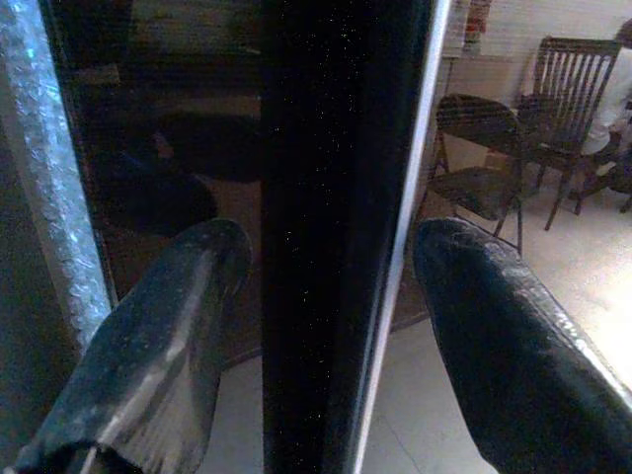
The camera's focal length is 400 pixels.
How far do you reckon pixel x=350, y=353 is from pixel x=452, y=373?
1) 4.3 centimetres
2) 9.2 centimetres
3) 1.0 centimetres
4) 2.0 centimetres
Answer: 1)
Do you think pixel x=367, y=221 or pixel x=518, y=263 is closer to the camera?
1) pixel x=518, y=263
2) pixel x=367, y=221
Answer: 1)
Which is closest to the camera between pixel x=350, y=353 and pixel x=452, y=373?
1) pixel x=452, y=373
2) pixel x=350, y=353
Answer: 1)
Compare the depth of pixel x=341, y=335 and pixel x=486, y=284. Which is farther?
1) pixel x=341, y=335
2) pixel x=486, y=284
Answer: 1)
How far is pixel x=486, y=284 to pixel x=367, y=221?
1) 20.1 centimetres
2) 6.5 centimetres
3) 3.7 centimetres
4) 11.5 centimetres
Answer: 3)
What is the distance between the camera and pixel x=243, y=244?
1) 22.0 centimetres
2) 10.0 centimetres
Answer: 2)
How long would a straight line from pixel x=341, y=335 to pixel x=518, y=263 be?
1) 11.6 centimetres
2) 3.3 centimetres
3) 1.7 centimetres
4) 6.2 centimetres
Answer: 4)
